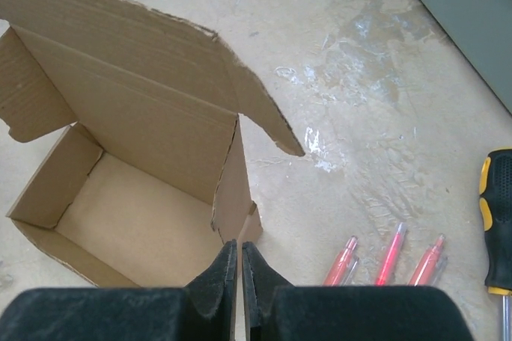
Q: Splitting the photo down the middle, which half would be safe to throw away if the part of the plain brown thin-cardboard paper box located at 98,62 is needed, right or left?
(A) right (B) left
A: A
Q: If the wrist turned the camera away from the plain brown thin-cardboard paper box located at 98,62, would it be turning right or left?
(A) left (B) right
A: B
Q: If the photo were rotated a quarter turn clockwise, would the black-and-yellow-handled screwdriver located at 505,188 end up nearer the top or bottom?
(A) top (B) bottom
A: B
